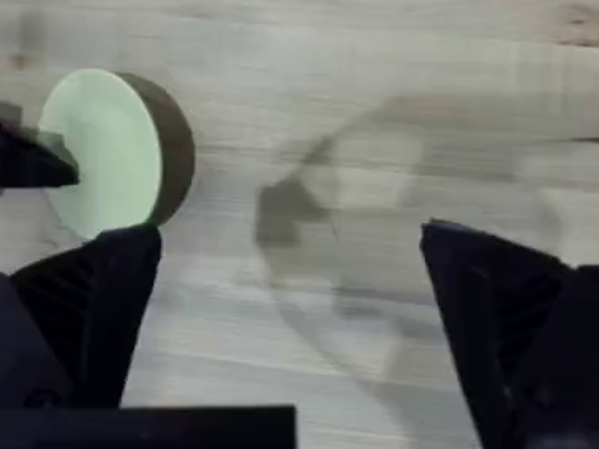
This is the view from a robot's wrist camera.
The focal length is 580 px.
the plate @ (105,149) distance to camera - 381 mm
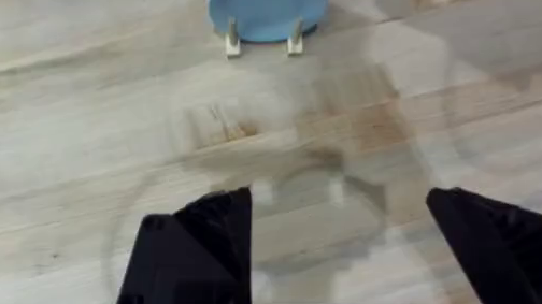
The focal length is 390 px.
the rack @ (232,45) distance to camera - 435 mm
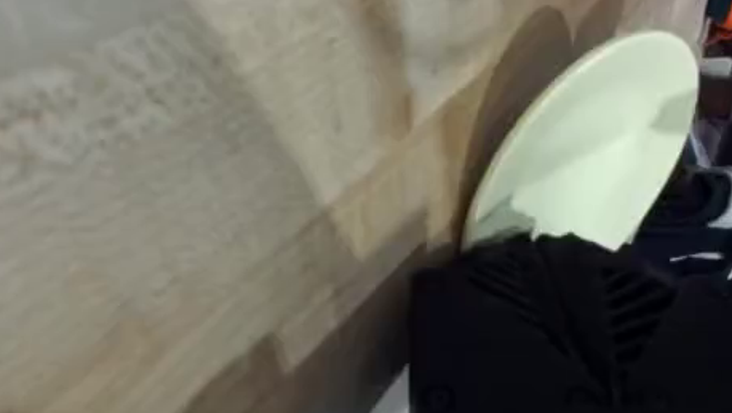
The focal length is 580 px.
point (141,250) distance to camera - 82 mm
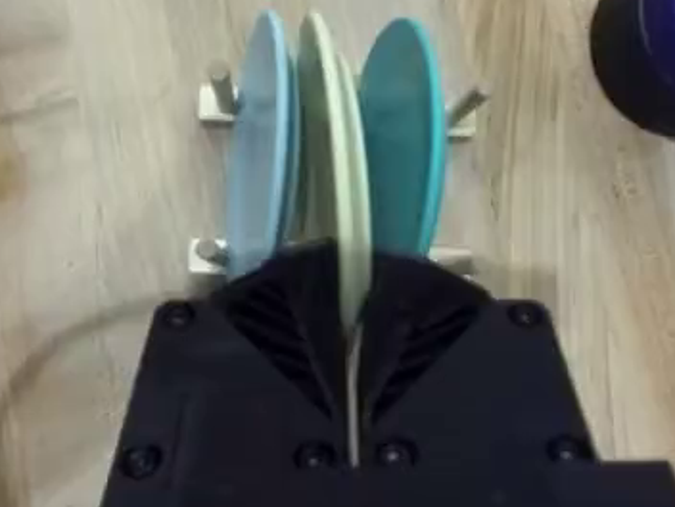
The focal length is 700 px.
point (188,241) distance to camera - 322 mm
